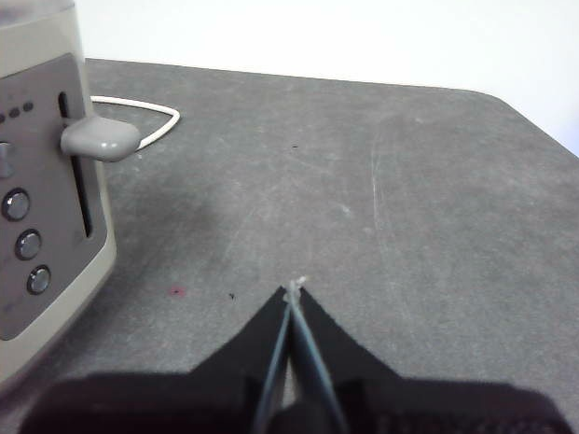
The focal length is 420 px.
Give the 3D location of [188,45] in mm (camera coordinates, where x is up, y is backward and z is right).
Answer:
(279, -686, -163)

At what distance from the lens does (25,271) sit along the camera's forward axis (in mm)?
190

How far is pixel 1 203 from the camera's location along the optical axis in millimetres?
170

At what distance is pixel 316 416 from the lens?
8.4cm

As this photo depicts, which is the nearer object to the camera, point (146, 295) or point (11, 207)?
point (11, 207)

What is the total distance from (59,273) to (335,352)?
175mm

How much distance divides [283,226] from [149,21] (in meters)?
0.485

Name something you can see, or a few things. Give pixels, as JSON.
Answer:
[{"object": "white power cord", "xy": [175, 116]}]

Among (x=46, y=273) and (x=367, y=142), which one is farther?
(x=367, y=142)

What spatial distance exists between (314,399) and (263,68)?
68.8cm

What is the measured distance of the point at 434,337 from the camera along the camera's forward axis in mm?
275

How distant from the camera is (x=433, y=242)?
0.361 m

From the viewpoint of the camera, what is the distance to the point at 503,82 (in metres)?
0.727

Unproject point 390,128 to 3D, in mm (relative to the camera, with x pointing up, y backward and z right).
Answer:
(120, -566, 136)

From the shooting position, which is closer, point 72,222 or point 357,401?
point 357,401

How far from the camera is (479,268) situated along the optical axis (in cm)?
33.7

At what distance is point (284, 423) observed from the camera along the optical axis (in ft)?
0.281

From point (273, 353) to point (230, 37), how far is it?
0.679 metres
